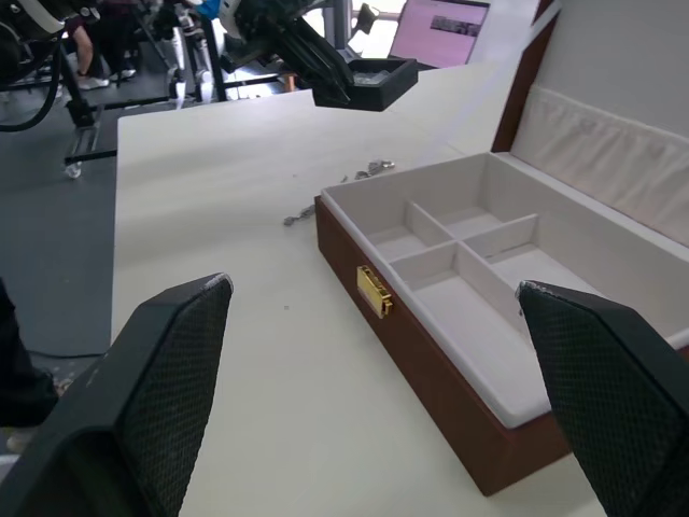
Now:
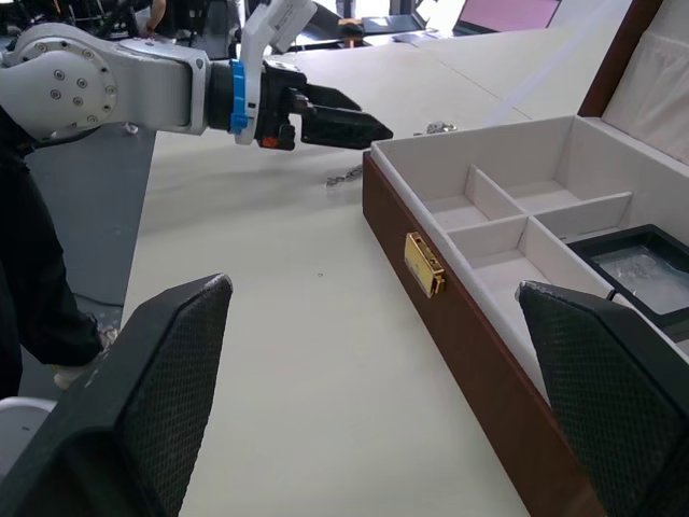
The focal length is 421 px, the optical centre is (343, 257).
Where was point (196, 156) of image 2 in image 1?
[158, 208]
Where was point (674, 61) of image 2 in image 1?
[556, 108]
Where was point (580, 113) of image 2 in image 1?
[493, 150]
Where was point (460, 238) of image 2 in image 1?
[401, 266]
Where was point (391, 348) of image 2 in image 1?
[353, 365]
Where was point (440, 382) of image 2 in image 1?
[397, 388]
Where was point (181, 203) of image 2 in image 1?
[150, 253]
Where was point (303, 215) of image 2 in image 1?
[265, 256]
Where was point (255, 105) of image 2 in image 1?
moved
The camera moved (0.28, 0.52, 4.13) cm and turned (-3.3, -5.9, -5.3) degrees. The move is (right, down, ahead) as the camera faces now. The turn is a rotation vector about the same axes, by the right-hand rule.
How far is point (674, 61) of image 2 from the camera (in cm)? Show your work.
Same point in image 1: (556, 108)
Lens distortion: too large to triangulate
Estimated depth ≈ 26.3 cm
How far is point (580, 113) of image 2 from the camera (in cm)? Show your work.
Same point in image 1: (493, 150)
Lens distortion: small
Without the rotation = (493, 150) rotated by (3.3, 5.9, 5.3) degrees = (558, 136)
Disparity in y = 136 - 113 = 23 px
Pixels from centre = 136 - 257 = -121 px
Depth = (focal length * move down - pixels from centre * move ahead) / disparity = (421 * 0.52 - (-121) * 4.13) / 23 = (218.92 - (-499.73)) / 23 = 718.65 / 23 = 31.2 cm
